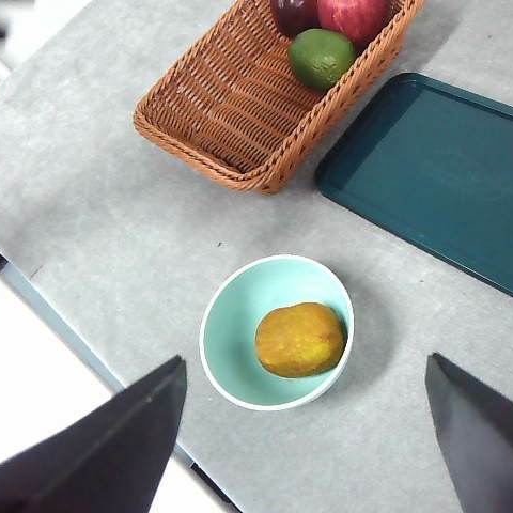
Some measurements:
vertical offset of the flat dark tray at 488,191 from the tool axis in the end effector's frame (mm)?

It's 28 mm down in the gripper's frame.

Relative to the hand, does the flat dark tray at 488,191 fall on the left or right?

Right, that's it.

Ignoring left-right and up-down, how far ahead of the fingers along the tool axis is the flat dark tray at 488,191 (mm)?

Around 305 mm to go.

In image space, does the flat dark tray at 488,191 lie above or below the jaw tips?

In the image, the flat dark tray at 488,191 is above the jaw tips.

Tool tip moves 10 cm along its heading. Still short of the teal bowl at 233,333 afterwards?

Yes

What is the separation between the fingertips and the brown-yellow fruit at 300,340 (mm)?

About 241 mm from the brown-yellow fruit at 300,340.

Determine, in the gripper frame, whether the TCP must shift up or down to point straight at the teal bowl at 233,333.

It's down in the gripper's frame.

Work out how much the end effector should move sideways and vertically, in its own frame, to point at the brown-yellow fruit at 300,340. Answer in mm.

Move 3 mm left and 119 mm down.

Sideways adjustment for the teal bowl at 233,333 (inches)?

My estimate is 2.3 in left.

